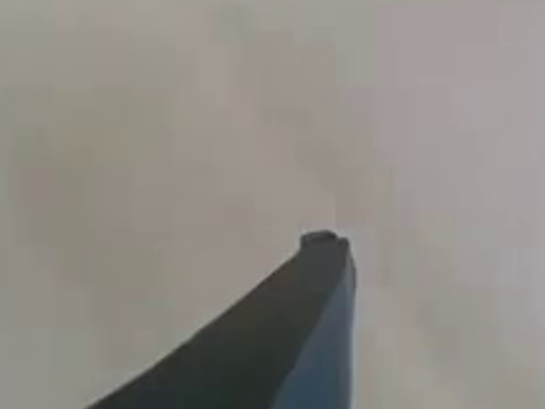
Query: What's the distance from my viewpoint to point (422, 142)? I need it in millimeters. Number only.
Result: 173
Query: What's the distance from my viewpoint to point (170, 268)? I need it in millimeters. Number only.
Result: 168
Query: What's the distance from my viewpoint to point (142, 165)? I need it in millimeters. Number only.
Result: 163
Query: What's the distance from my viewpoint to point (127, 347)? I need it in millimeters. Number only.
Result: 170
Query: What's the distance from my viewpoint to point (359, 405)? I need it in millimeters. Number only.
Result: 183
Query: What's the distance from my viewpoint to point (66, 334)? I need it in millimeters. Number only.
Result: 167
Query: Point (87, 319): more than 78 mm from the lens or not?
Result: yes
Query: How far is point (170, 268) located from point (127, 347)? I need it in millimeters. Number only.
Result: 17
